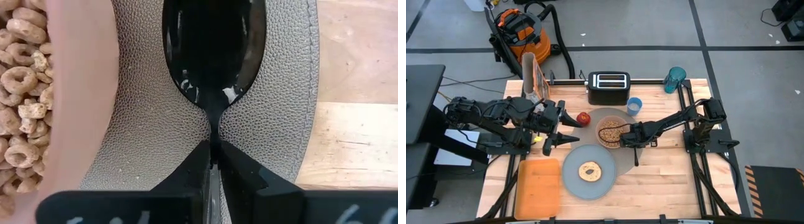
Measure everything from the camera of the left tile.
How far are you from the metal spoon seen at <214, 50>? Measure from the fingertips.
5.0 cm.
